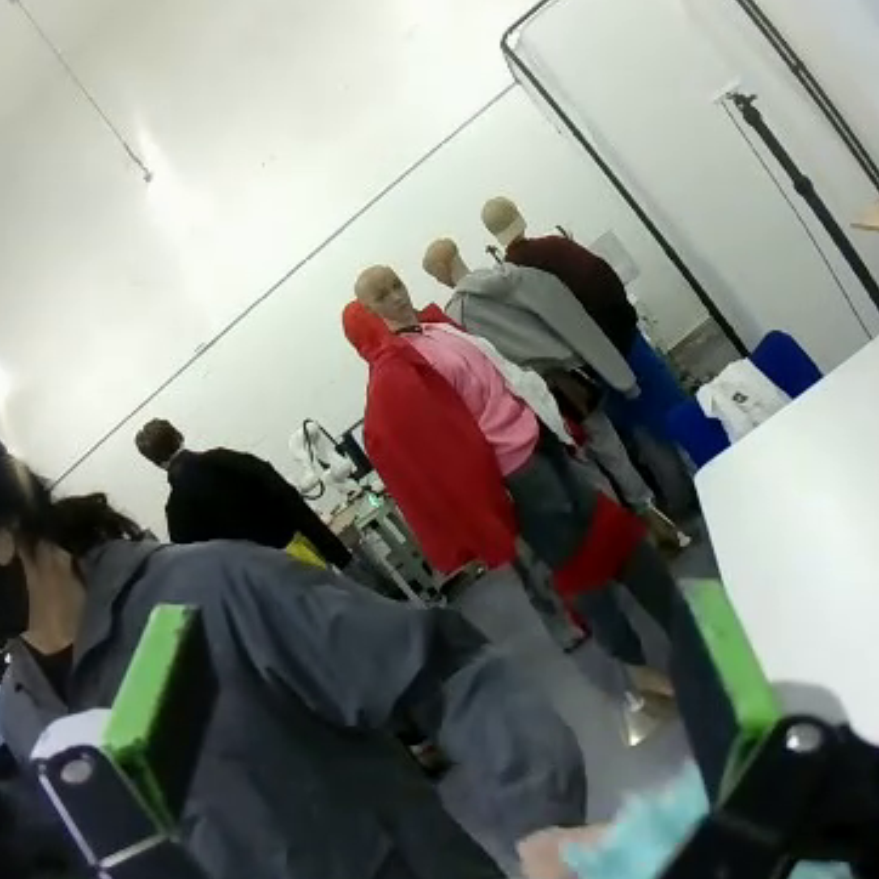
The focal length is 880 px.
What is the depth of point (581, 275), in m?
3.274
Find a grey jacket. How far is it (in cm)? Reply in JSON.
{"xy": [525, 312], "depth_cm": 321.9}
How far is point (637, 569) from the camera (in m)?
2.458
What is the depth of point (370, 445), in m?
2.555
